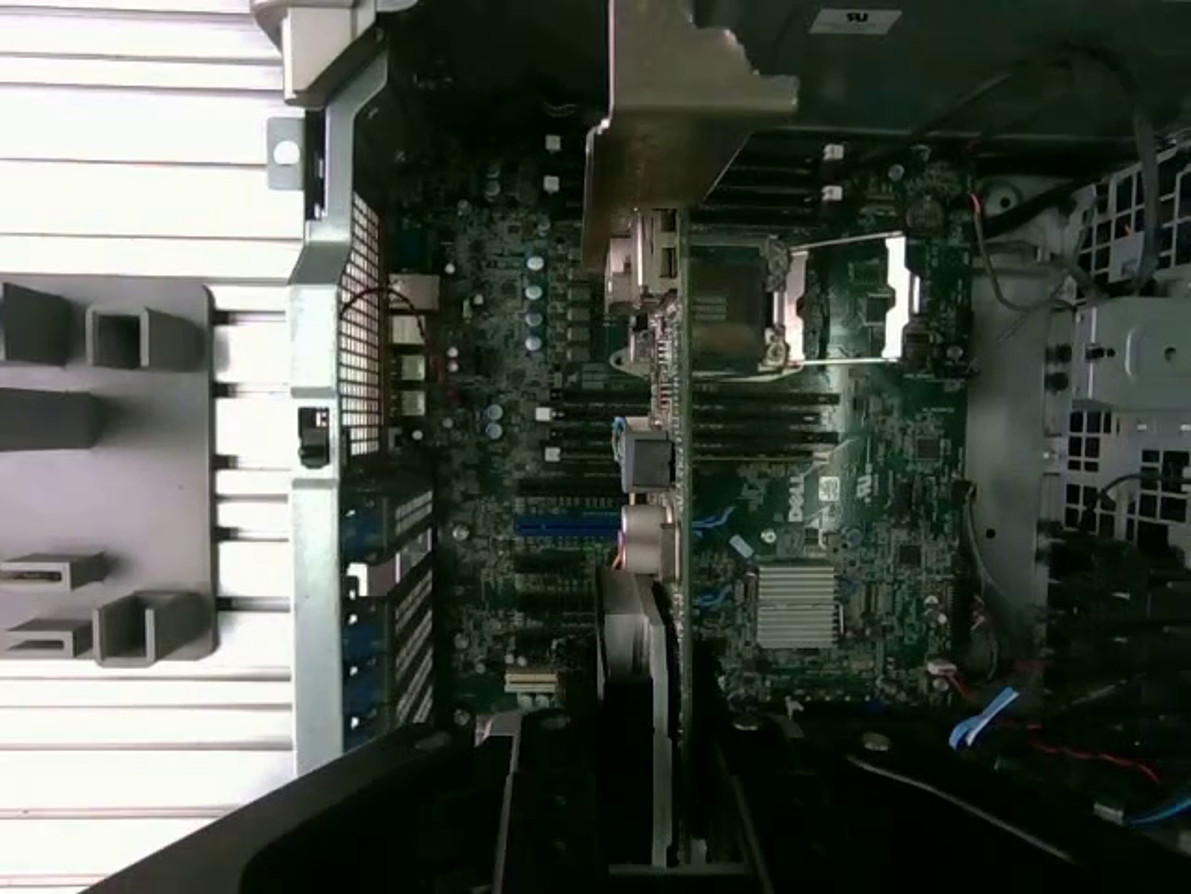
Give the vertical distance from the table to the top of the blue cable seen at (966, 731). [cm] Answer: 10.9 cm
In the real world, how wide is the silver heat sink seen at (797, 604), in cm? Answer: 4.3 cm
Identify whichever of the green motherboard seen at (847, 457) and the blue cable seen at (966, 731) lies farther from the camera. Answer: the green motherboard
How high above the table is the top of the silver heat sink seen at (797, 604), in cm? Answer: 1.9 cm
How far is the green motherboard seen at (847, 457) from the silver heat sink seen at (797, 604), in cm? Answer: 8.4 cm
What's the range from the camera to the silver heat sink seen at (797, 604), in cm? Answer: 39.4 cm
